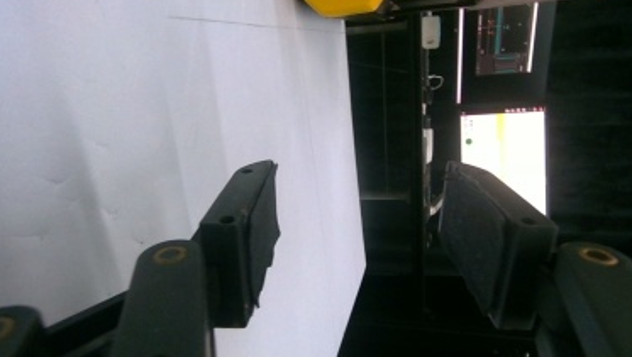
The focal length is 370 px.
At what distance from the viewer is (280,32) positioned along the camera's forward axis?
0.221 metres

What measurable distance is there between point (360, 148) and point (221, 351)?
1562mm

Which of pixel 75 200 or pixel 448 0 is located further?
pixel 448 0

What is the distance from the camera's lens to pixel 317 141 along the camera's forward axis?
29.0 cm

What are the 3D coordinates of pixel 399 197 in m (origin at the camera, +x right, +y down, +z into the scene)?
(0.378, 0.085, 1.661)

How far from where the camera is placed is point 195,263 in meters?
0.062

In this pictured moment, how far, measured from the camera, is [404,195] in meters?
1.663

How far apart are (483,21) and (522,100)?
1.179 ft

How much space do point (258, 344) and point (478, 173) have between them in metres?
0.151

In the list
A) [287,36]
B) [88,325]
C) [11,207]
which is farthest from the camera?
[287,36]

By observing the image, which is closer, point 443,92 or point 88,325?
point 88,325

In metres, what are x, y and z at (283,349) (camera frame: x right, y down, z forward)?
(-0.019, 0.104, 0.224)

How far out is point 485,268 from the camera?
0.079 meters

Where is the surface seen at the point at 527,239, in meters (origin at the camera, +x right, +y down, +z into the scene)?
(0.041, 0.012, 0.069)

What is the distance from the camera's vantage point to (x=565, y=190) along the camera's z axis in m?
1.653

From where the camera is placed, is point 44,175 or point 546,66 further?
point 546,66

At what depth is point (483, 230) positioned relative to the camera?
81 millimetres

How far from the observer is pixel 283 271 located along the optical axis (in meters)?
0.225

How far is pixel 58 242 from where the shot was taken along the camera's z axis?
0.091 m

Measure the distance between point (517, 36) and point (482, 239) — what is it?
166.0 cm

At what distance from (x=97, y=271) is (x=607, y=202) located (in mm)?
2072

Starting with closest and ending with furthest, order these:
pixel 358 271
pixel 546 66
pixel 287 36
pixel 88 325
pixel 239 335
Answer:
pixel 88 325 < pixel 239 335 < pixel 287 36 < pixel 358 271 < pixel 546 66

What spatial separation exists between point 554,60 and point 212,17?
71.58 inches
